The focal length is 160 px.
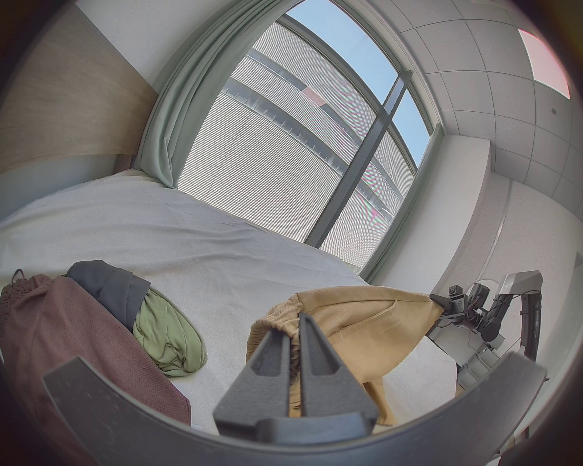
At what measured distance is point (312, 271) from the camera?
2.844 feet

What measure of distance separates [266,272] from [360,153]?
1.500 meters

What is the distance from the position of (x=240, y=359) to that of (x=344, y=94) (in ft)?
6.217

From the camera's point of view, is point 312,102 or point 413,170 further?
point 413,170

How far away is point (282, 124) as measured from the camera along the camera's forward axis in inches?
42.20

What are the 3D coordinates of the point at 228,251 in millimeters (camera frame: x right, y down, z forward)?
(-232, 68, 561)

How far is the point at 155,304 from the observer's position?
0.635 feet

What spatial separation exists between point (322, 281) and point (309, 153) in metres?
1.053

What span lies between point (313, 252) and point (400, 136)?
1.788 meters

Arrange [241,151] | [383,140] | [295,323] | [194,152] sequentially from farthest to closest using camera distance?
[383,140]
[241,151]
[194,152]
[295,323]

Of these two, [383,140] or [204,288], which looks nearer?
[204,288]

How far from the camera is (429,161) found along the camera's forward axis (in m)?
1.671

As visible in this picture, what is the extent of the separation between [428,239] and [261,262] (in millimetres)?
2120

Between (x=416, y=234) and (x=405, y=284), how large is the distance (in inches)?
26.17

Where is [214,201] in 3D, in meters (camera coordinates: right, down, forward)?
(-0.571, -0.236, 1.086)

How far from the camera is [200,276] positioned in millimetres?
363

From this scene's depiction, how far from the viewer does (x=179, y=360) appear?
0.159m

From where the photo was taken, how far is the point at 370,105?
4.190 ft

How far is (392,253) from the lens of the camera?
1.950 m

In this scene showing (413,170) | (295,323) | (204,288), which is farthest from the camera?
(413,170)

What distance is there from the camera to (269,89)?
91.4 centimetres

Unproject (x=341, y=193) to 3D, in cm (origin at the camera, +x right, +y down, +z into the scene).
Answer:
(49.6, -39.8, 148.0)

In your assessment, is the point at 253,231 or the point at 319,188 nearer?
the point at 253,231
